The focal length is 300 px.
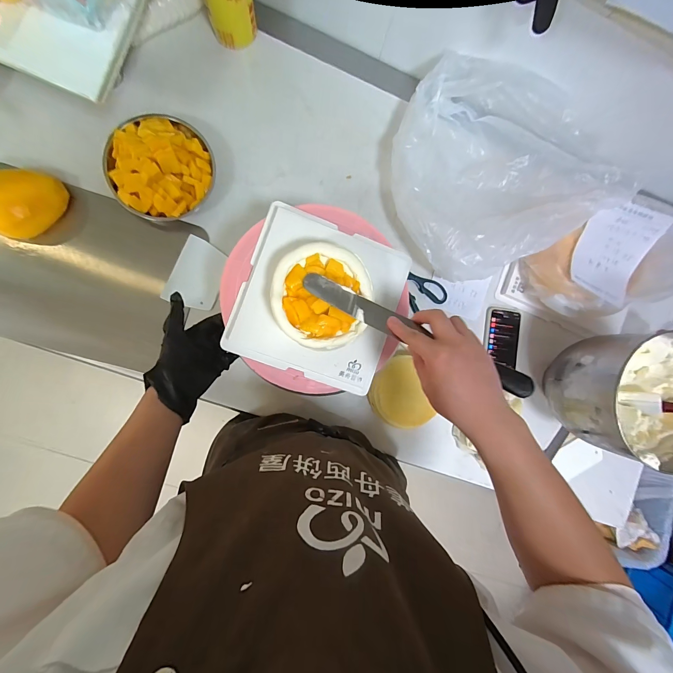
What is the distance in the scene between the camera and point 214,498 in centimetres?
28.3

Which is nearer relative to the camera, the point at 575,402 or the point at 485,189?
the point at 575,402

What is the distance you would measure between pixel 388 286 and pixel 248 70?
1.804ft

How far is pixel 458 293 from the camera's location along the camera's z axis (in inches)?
26.37

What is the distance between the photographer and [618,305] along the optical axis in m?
0.607

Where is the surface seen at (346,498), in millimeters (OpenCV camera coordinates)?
(10, 165, 309)

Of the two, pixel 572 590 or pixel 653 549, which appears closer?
pixel 572 590

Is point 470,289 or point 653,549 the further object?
point 653,549

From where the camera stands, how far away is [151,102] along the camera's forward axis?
1.913ft

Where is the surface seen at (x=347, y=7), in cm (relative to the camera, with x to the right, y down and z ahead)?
(2.1, -64.5, 59.7)

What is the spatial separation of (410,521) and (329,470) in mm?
100

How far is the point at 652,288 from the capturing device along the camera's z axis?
1.999 feet

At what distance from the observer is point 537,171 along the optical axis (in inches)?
23.64

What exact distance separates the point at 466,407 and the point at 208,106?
724 millimetres

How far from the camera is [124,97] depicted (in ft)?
1.886

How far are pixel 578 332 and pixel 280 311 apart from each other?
66.0cm

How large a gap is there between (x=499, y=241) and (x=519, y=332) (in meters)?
0.236

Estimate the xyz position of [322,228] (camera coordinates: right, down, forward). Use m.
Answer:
(-0.021, -0.168, 0.473)

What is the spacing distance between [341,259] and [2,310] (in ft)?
2.158

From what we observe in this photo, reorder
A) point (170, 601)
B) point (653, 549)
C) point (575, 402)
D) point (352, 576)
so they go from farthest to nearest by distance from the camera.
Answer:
point (653, 549)
point (575, 402)
point (352, 576)
point (170, 601)

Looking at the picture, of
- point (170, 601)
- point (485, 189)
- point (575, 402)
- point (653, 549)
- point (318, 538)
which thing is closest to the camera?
point (170, 601)

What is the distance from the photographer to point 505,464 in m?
0.316

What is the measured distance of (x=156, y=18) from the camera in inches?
21.36
